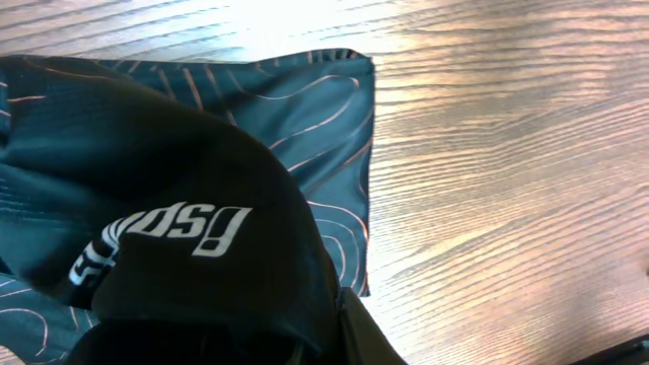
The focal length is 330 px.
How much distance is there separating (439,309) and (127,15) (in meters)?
0.31

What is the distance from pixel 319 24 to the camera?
7.82 inches

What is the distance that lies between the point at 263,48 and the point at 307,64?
28mm

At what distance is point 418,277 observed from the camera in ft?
0.91

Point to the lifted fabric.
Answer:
[184,172]

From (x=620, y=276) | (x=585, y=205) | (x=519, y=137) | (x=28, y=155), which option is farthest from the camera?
(x=620, y=276)

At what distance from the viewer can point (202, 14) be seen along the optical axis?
18.1 cm

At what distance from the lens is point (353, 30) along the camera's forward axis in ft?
0.67

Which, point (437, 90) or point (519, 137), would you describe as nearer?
point (437, 90)

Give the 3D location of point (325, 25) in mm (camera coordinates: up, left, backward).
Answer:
(96, 1, -200)

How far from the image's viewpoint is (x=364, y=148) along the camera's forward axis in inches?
8.55

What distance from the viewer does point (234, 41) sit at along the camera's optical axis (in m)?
0.19

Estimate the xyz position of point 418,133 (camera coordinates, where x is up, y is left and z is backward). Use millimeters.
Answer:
(36, -66, -237)

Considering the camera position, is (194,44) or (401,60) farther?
(401,60)

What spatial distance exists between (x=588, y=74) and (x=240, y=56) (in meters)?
0.27

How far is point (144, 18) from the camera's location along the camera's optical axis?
0.17 meters

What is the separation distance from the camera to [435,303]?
291mm

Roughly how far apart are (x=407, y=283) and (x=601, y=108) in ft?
0.72
